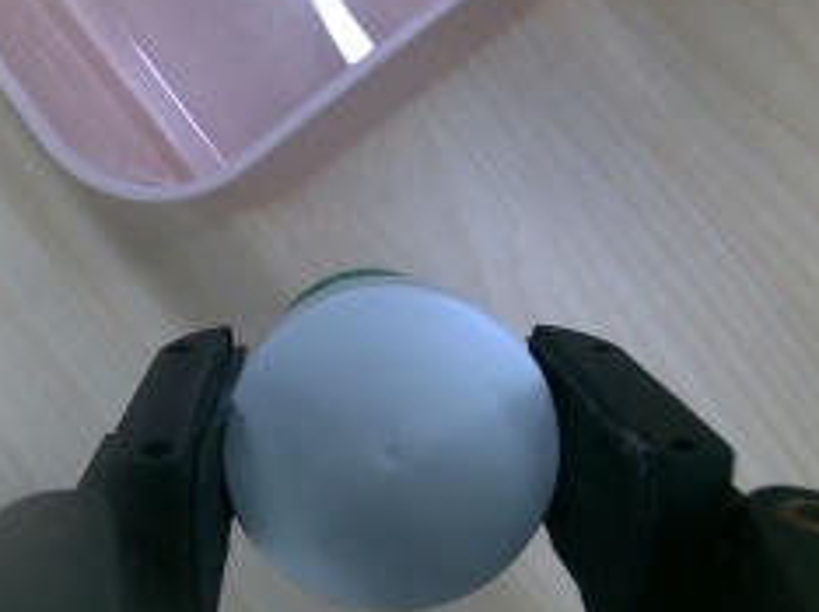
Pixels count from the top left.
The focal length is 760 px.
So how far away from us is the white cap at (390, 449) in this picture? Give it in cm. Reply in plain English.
From where the picture was taken, the white cap at (390, 449) is about 8.7 centimetres away.

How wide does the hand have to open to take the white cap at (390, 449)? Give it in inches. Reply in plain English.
The true width of the white cap at (390, 449) is 1.5 inches.

